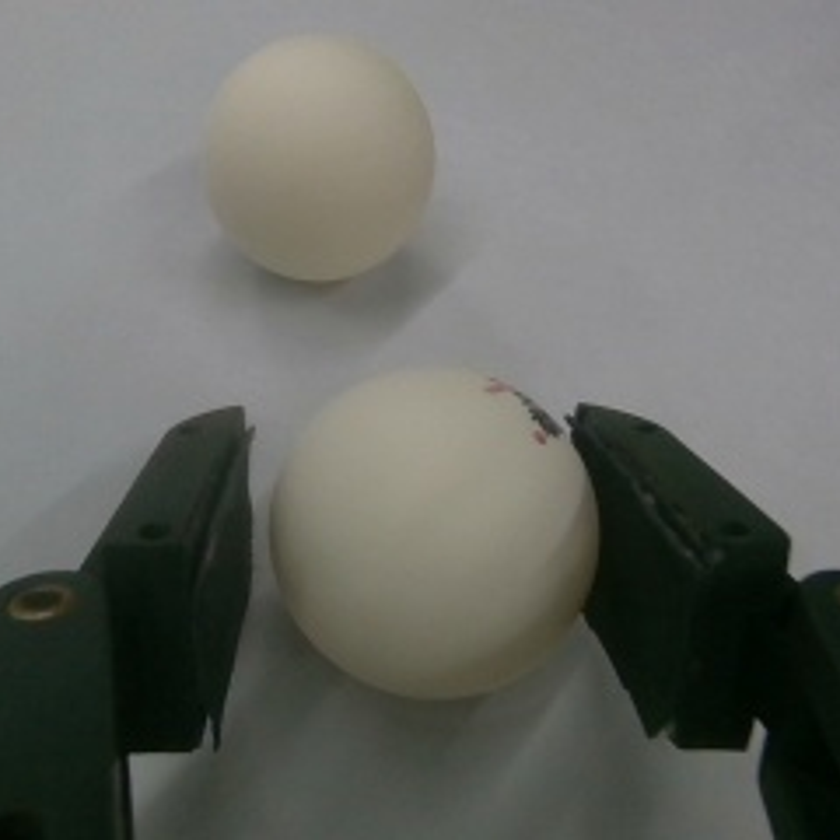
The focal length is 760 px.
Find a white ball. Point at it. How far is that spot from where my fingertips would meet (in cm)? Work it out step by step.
Where the fingertips would meet: pixel (405, 463), depth ≈ 11.2 cm
White ball: pixel (435, 516), depth ≈ 6.8 cm
Ahead = object depth − fingertip depth = 6.8 − 11.2 = -4.4 cm
Right of the fingertips ≈ -0.2 cm
Down from the fingertips ≈ 0.2 cm
Distance = √(ahead² + right² + down²) = √((-4.4)² + (-0.2)² + 0.2²) = 4.4 cm
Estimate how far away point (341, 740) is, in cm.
9.7
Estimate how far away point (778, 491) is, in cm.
12.2
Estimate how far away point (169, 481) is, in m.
0.077
